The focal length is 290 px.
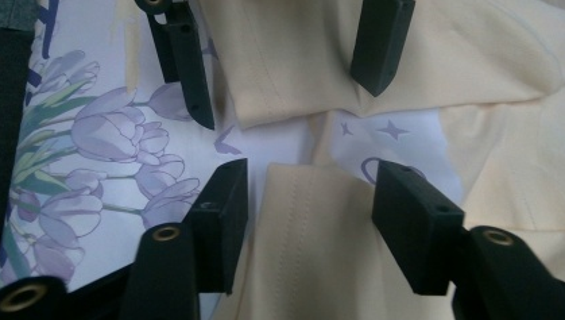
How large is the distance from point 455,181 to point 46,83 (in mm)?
184

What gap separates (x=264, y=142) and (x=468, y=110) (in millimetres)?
112

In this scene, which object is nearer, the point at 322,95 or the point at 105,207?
the point at 105,207

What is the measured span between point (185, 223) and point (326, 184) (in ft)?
0.152

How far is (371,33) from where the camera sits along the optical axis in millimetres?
121

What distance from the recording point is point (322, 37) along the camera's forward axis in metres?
0.142

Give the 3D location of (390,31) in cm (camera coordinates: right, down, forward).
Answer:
(4.2, -5.0, 11.3)

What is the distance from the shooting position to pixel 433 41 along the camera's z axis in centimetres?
15.5

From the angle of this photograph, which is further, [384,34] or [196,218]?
[384,34]

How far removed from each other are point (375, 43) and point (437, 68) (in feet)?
0.175

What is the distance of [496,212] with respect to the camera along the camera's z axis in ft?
0.451

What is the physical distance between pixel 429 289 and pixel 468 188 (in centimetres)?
9.1

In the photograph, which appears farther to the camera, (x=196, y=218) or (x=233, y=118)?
(x=233, y=118)

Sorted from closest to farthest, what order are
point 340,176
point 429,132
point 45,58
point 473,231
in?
1. point 473,231
2. point 340,176
3. point 45,58
4. point 429,132

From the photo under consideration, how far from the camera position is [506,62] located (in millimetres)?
159

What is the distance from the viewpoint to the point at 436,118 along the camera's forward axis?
150mm

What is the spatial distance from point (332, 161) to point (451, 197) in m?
0.059

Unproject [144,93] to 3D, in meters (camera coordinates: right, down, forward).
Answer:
(-0.058, -0.028, 0.124)

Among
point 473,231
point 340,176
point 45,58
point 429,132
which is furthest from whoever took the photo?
point 429,132

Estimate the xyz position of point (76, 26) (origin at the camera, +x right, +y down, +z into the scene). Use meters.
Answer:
(-0.090, -0.058, 0.127)

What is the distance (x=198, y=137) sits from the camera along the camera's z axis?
0.401 feet

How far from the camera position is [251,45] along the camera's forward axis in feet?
0.446

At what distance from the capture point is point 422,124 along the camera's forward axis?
146 millimetres
